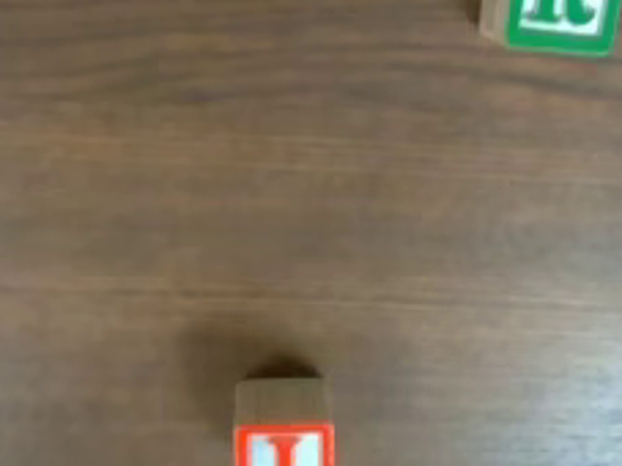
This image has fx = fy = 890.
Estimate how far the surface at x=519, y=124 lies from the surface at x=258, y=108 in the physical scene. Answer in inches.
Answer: 3.2 in.
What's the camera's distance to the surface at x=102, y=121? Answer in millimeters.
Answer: 271 mm.
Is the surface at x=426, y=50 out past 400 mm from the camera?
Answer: No.
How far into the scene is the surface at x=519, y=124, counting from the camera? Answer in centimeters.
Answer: 27.7 cm.
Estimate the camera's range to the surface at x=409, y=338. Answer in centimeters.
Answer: 29.8 cm.
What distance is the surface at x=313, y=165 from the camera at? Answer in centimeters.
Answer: 27.8 cm.
